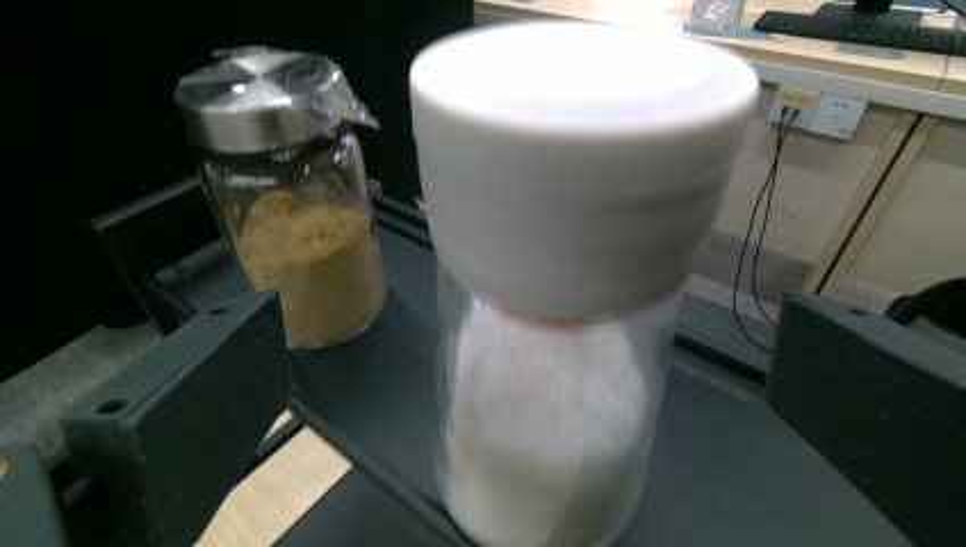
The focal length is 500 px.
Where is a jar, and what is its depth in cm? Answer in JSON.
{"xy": [269, 105], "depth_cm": 17.7}
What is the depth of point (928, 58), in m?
1.241
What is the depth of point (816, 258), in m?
1.614
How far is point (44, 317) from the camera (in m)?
1.165
